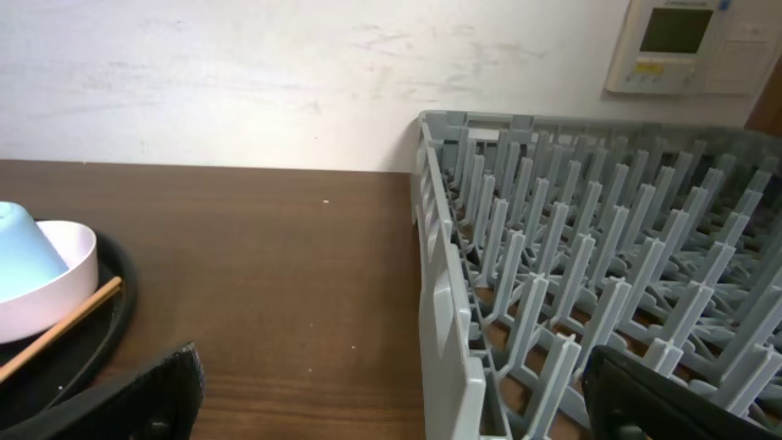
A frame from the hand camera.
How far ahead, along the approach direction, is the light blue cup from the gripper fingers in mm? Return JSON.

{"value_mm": 189}

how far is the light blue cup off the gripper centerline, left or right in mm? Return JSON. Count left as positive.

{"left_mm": 277}

